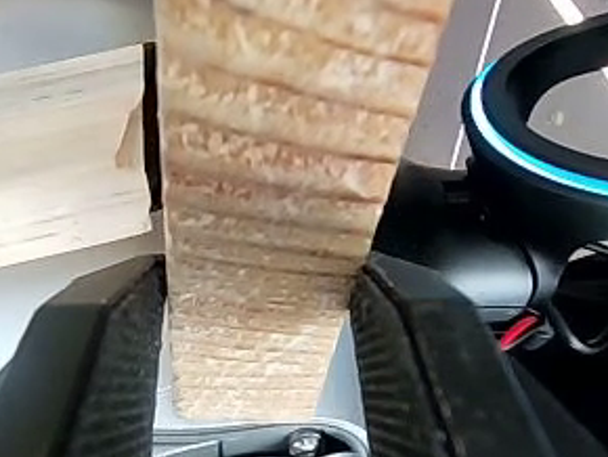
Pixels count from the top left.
(1) Which of the spot at pixel x=170, y=305 and the spot at pixel x=300, y=126 is at the front, depth-wise?
Solution: The spot at pixel x=300, y=126.
(2) Work out how far the spot at pixel x=242, y=390 is from the camera's viewpoint. (in centimetres)
Solution: About 11.7cm.
(3) From the camera's point of view, how much farther is the spot at pixel x=227, y=359 than the spot at pixel x=367, y=196 (centimetres)?
Solution: About 2.7cm.
(4) Which is more close to camera, the spot at pixel x=193, y=162 or the spot at pixel x=279, y=395?
Solution: The spot at pixel x=193, y=162.
(5) Checking: how far is the spot at pixel x=227, y=359 from the spot at pixel x=193, y=162 (centimetres)?
Solution: About 4.5cm.
(6) How far from the spot at pixel x=300, y=126 is the spot at pixel x=170, y=305 (centimetres)?
Solution: About 3.7cm.
(7) Roughly how far is the spot at pixel x=367, y=196 from the spot at pixel x=279, y=395 in the actual scene (centimetres)?
Solution: About 5.4cm.
